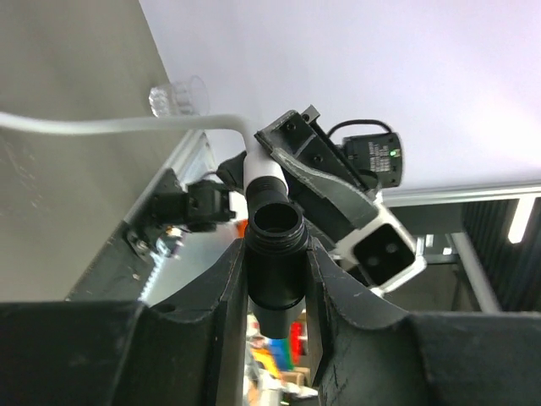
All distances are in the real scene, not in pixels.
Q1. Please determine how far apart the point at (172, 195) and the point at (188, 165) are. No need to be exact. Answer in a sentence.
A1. The distance from the point at (172, 195) to the point at (188, 165) is 0.19 m.

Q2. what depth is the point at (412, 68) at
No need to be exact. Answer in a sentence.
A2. The point at (412, 68) appears at a camera distance of 0.68 m.

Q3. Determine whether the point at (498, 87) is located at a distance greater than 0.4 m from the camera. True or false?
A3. True.

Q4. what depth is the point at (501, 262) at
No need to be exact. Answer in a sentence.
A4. The camera sees the point at (501, 262) at a depth of 3.68 m.

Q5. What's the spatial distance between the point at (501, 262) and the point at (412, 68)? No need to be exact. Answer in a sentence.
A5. The distance from the point at (501, 262) to the point at (412, 68) is 3.88 m.

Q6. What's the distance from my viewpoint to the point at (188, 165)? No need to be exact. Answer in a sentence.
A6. Looking through the camera, the point at (188, 165) is about 0.76 m away.

